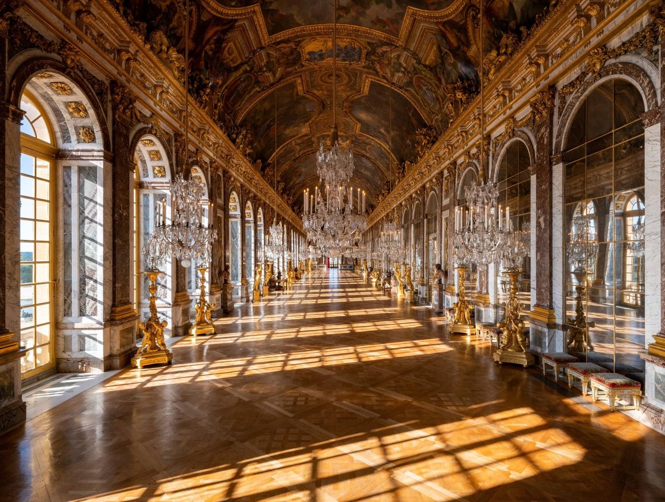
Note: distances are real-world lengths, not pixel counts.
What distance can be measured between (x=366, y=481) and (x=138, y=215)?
8006 mm

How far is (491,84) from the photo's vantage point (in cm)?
838

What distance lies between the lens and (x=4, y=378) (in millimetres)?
4004

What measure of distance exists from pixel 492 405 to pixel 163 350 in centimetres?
549

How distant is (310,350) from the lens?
24.9 feet

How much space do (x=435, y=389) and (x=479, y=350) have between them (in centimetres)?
281

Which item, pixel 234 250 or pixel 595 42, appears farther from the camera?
pixel 234 250

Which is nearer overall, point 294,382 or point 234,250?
point 294,382

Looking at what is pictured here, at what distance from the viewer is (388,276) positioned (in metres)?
20.8

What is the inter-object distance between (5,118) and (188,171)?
208 inches

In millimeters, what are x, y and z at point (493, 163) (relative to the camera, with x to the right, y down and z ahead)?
(4047, -2205, 9055)

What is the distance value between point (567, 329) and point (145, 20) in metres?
9.80

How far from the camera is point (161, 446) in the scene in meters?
3.65

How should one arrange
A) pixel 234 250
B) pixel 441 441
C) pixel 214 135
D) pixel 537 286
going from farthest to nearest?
1. pixel 234 250
2. pixel 214 135
3. pixel 537 286
4. pixel 441 441

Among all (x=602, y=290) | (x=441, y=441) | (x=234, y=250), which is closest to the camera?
(x=441, y=441)

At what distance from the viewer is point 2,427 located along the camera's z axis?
391cm

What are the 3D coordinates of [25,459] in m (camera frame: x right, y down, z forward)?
(-2.89, 1.97, 3.39)

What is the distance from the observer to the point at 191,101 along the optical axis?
9070 millimetres

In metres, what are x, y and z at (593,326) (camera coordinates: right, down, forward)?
(4.03, 1.16, 5.57)

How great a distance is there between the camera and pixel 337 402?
4.77 m

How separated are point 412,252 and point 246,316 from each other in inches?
373

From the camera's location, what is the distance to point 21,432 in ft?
12.9
